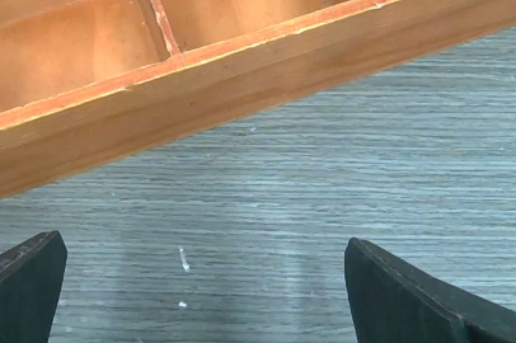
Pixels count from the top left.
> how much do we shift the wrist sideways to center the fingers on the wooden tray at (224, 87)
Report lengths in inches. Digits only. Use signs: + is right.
0.3
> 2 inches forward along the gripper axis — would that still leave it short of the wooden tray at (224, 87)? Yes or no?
Yes.
